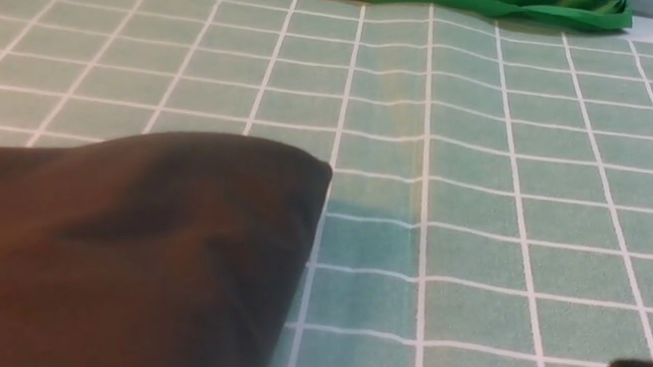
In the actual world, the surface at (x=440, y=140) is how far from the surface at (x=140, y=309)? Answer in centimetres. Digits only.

23.4

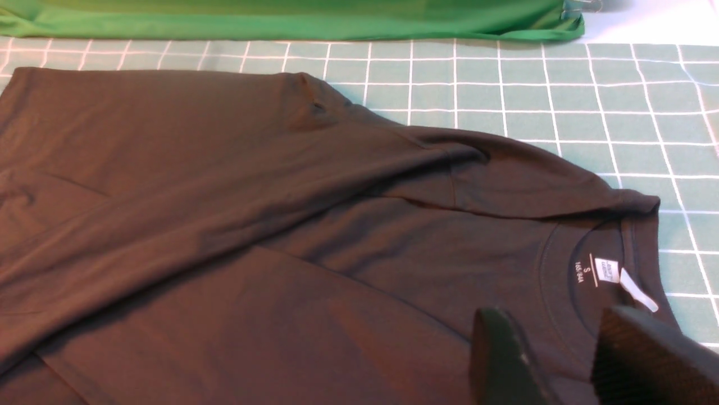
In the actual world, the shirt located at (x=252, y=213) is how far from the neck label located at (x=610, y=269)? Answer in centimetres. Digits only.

31.1

